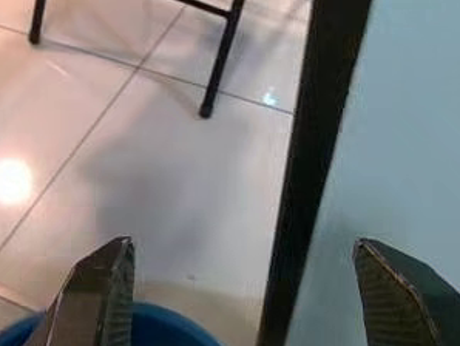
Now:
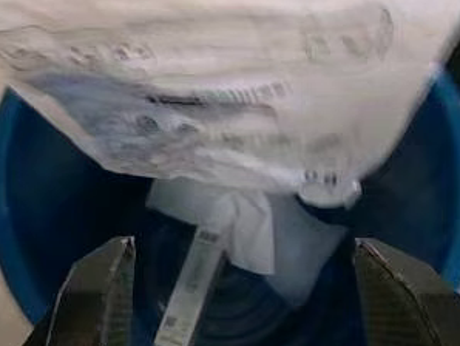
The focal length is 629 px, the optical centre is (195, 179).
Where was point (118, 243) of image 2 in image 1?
on the gripper
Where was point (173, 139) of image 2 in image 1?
out of view
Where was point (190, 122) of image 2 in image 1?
out of view
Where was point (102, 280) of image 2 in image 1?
on the gripper
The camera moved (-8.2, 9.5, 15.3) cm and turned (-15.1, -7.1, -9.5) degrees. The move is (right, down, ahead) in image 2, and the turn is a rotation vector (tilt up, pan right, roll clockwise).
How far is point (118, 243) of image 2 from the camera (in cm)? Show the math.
Same point in image 1: it moves with the camera, so can't triangulate
Depth by eye ~ 11.0 cm
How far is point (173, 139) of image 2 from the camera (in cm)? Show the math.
Same point in image 1: out of view, so can't triangulate
Depth by eye ~ 33.9 cm
